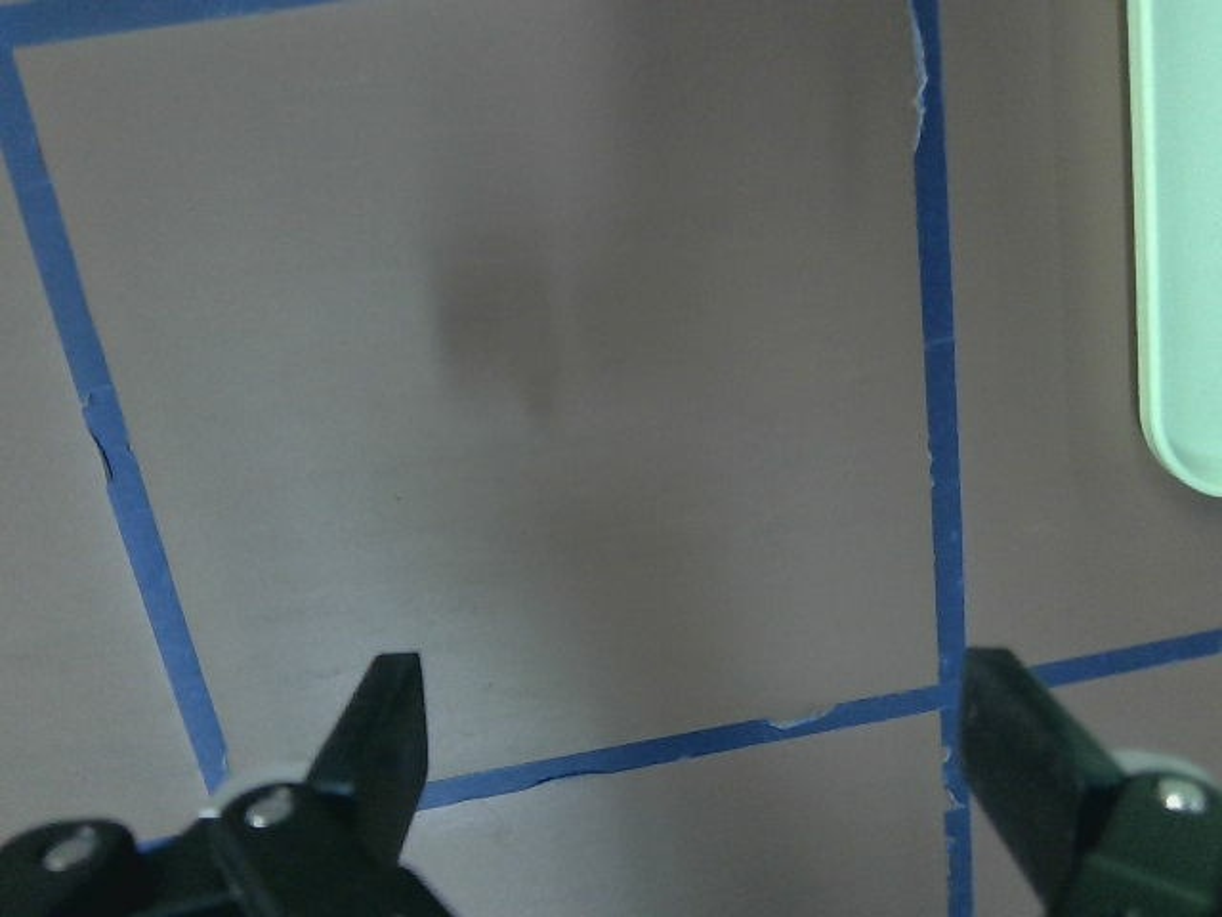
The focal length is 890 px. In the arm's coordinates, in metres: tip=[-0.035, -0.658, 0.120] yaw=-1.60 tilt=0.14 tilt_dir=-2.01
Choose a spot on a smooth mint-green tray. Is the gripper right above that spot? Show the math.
Smooth mint-green tray: pixel (1173, 33)
Going straight down, the gripper lands at: (623, 485)
Offset right in the picture ≈ 0.157 m
Offset up in the picture ≈ 0.127 m
Picture right, in the arm's axes = (cos(yaw), sin(yaw)) = (cos(-1.60), sin(-1.60)) = (-0.029, -1.000)
Picture up, in the arm's axes = (-sin(yaw), cos(yaw)) = (1.000, -0.029)
Move = offset right × picture right + offset up × picture up = 0.157 × (-0.029, -1.000) + 0.127 × (1.000, -0.029) = (0.122, -0.161) m
Goal = tip + move = (-0.035, -0.658) + (0.122, -0.161) = (0.087, -0.819) m
Distance to move = √(0.122² + (-0.161)²) = 0.202 m
Lined up (within 0.02 m)? 0.202 ≥ 0.02, so no
